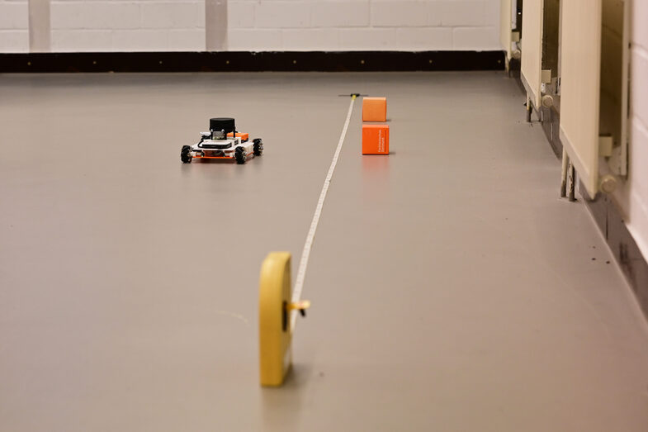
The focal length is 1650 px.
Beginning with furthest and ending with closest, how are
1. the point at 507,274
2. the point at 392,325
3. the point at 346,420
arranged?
the point at 507,274 > the point at 392,325 > the point at 346,420

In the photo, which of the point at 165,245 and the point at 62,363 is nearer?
the point at 62,363

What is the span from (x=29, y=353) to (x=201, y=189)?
314 cm

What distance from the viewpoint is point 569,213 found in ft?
19.7

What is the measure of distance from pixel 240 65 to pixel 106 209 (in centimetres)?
1031

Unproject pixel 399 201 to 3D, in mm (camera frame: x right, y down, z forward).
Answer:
(289, -54, 6362)

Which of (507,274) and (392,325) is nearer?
(392,325)

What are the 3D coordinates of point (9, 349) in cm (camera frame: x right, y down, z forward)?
(-72, 31, 380)

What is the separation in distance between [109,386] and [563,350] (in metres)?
1.03

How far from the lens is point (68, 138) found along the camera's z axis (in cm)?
944

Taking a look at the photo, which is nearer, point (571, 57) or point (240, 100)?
point (571, 57)

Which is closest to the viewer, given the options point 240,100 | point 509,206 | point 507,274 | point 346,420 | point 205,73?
point 346,420

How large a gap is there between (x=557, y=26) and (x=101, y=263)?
198 inches

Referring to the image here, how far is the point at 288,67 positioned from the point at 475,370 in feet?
42.9

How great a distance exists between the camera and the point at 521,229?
5626 mm

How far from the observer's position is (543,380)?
3.45m

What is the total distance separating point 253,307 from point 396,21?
12093 millimetres

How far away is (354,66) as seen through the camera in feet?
53.6

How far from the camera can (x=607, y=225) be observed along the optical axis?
526cm

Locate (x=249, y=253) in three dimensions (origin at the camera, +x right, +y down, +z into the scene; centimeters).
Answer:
(-23, 12, 515)

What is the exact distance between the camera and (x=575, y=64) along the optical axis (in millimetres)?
5134

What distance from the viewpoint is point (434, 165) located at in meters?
7.72

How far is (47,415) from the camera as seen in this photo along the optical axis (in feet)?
10.5
